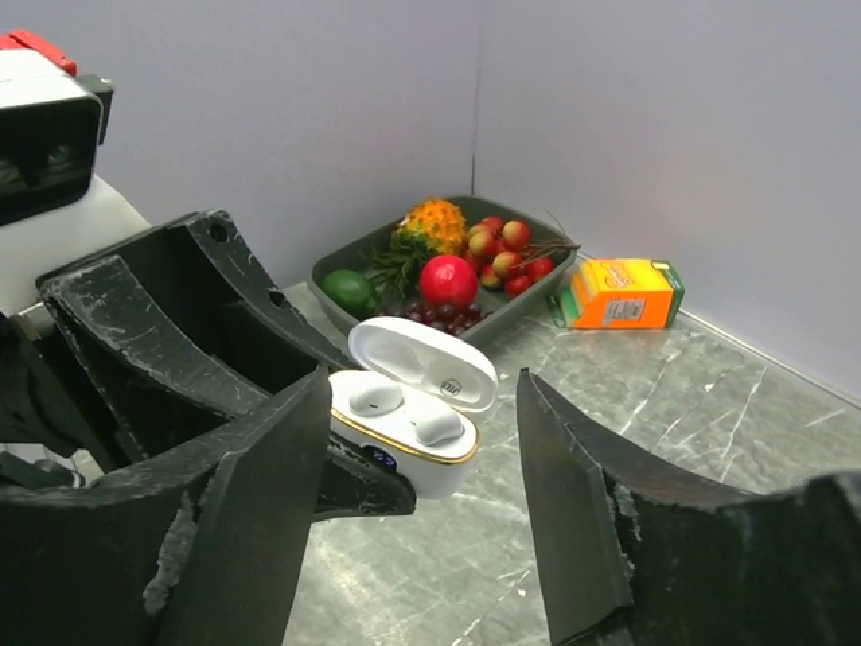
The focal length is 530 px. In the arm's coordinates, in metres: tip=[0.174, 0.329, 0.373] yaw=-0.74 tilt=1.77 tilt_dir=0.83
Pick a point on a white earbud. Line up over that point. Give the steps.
White earbud: at (381, 396)
Where the gripper would land: (423, 431)
Error right in the image: about -0.014 m
Error up in the image: about 0.011 m
Image right, in the arm's axes = (cos(yaw), sin(yaw)) = (cos(-0.74), sin(-0.74)) = (0.738, -0.674)
Image up, in the arm's axes = (-sin(yaw), cos(yaw)) = (0.674, 0.738)
Move = error right * image right + error up * image up = -0.014 * (0.738, -0.674) + 0.011 * (0.674, 0.738) = (-0.003, 0.018) m
Goal = tip + move = (0.174, 0.329) + (-0.003, 0.018) = (0.171, 0.347) m
Distance to move = sqrt((-0.003)^2 + 0.018^2) = 0.018 m
Lined up already (within 0.02 m)? 0.018 < 0.02, so yes
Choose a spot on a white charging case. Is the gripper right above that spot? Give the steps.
White charging case: at (435, 366)
Where the gripper would land: (423, 431)
Error right in the image: about 0.003 m
Error up in the image: about 0.023 m
Image right, in the arm's axes = (cos(yaw), sin(yaw)) = (cos(-0.74), sin(-0.74)) = (0.738, -0.674)
Image up, in the arm's axes = (-sin(yaw), cos(yaw)) = (0.674, 0.738)
Move = error right * image right + error up * image up = 0.003 * (0.738, -0.674) + 0.023 * (0.674, 0.738) = (0.018, 0.015) m
Goal = tip + move = (0.174, 0.329) + (0.018, 0.015) = (0.192, 0.344) m
Distance to move = sqrt(0.018^2 + 0.015^2) = 0.023 m
Lined up (within 0.02 m)? 0.023 >= 0.02, so no
